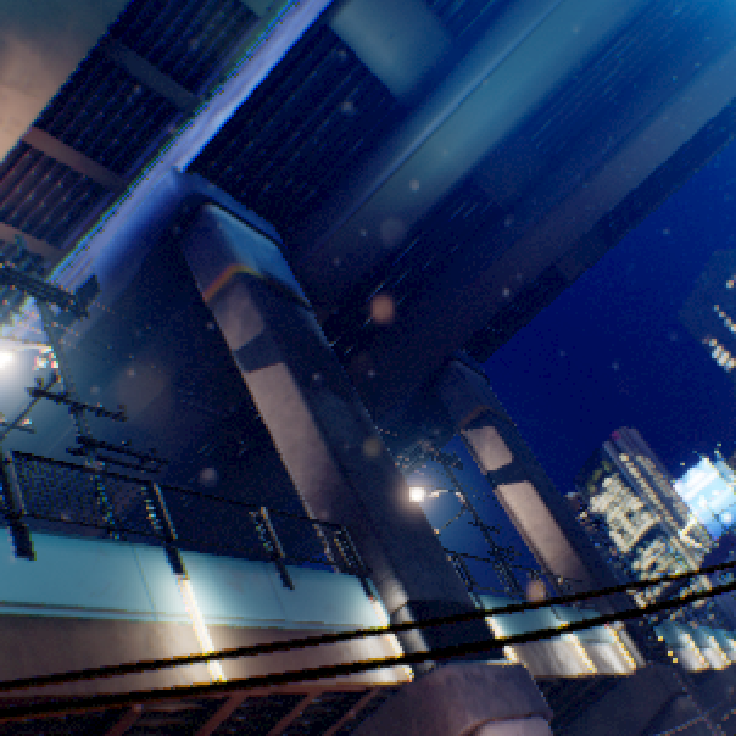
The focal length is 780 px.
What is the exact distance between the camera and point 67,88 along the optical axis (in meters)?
20.9

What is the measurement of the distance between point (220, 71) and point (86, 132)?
3.69 metres

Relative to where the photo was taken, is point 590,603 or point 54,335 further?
point 590,603

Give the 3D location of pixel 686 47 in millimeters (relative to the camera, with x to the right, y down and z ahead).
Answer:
(11575, -11297, 28447)

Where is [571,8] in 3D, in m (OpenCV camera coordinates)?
(6.19, -10.40, 24.02)

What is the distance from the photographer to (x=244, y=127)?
2476 cm

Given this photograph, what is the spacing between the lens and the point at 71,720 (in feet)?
35.3

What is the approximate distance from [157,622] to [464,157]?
19287 millimetres

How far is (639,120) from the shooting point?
28649 mm

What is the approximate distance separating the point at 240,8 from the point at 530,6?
877cm

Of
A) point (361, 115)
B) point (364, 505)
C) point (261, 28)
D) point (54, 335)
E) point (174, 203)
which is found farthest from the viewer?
point (361, 115)

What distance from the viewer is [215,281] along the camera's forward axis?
22.9 m

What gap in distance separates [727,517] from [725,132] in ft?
72.4

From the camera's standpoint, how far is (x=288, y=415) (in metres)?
19.8

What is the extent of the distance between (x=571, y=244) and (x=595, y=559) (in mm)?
12724

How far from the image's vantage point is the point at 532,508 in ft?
98.6

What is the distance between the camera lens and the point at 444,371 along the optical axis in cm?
3464

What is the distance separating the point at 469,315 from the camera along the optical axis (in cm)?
3228

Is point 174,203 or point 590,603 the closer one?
point 174,203

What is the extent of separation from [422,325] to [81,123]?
14.4 meters

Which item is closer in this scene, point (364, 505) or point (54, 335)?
point (54, 335)

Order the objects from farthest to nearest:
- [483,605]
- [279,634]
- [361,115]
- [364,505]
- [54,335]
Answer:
1. [361,115]
2. [483,605]
3. [364,505]
4. [54,335]
5. [279,634]

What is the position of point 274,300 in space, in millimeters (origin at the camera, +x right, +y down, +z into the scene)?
(-2440, -1680, 22727)
